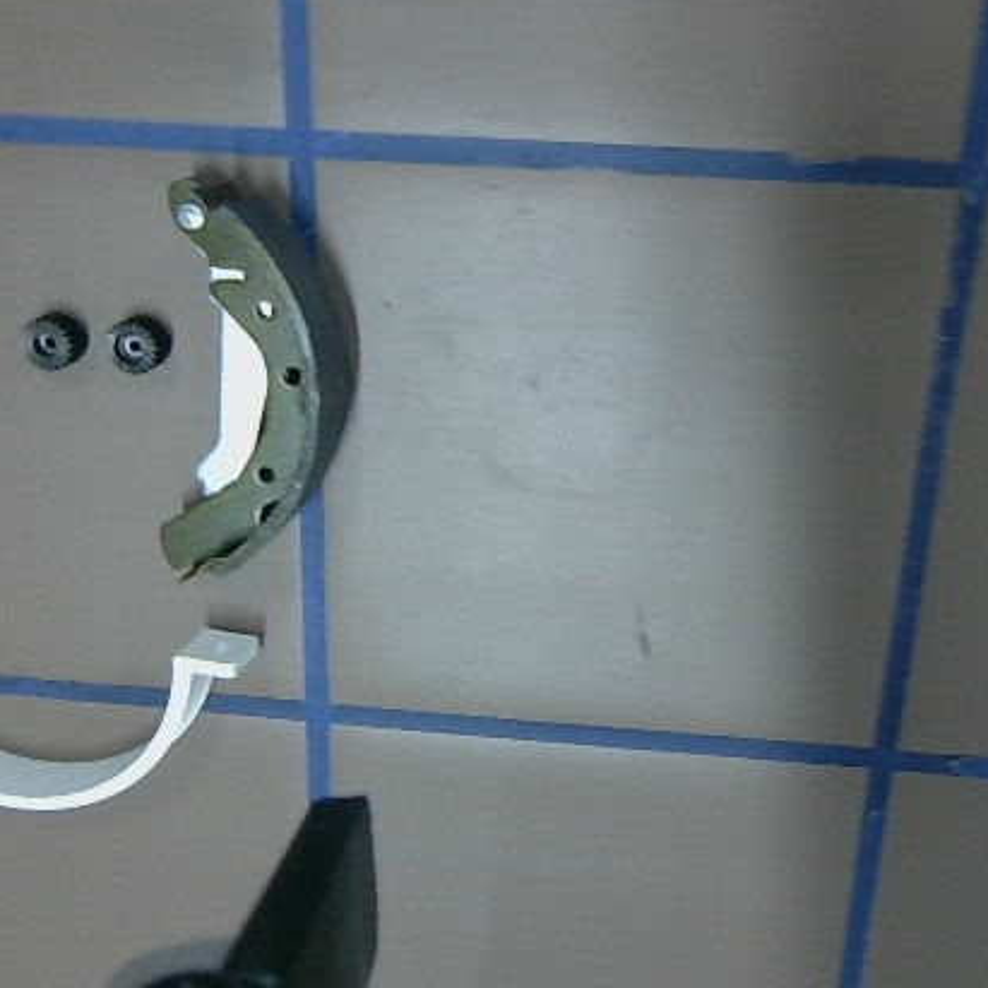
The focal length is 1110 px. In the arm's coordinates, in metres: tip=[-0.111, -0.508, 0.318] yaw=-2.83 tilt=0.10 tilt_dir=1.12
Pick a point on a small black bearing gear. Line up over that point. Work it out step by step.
Small black bearing gear: pixel (54, 337)
Where the gripper would land: (706, 416)
Error right in the image ~ -0.263 m
Error up in the image ~ 0.039 m
Image right, in the arm's axes = (cos(yaw), sin(yaw)) = (cos(-2.83), sin(-2.83)) = (-0.952, -0.307)
Image up, in the arm's axes = (-sin(yaw), cos(yaw)) = (0.307, -0.952)
Move = error right * image right + error up * image up = -0.263 * (-0.952, -0.307) + 0.039 * (0.307, -0.952) = (0.262, 0.044) m
New position = tip + move = (-0.111, -0.508) + (0.262, 0.044) = (0.151, -0.464) m
Length of the move = sqrt(0.262**2 + 0.044**2) = 0.266 m
Lined up to begin with (within 0.02 m)? 0.266 >= 0.02, so no
